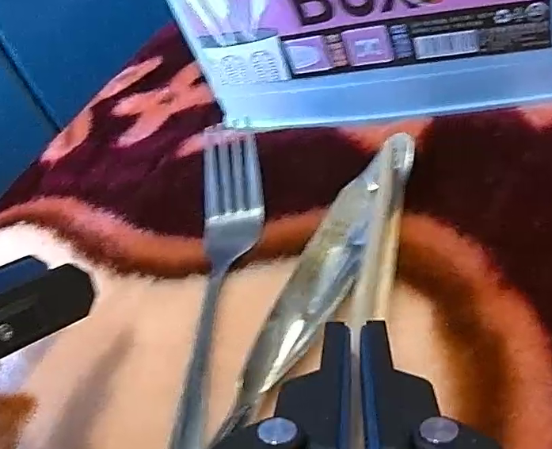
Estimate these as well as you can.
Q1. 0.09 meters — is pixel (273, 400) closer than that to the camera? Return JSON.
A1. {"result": false}

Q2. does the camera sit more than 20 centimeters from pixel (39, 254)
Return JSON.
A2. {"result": true}

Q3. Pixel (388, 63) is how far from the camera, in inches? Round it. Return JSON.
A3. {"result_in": 8}

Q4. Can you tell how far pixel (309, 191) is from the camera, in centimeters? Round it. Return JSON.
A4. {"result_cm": 20}

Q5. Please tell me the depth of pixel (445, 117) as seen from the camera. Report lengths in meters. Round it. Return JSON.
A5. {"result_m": 0.20}

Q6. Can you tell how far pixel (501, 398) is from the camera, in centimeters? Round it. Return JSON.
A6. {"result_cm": 11}

